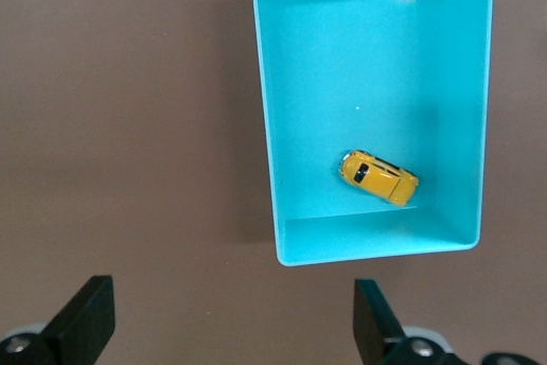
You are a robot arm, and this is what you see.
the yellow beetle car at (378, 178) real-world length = 105 mm
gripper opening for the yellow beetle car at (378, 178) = 44 mm
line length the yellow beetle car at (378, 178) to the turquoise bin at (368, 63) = 150 mm
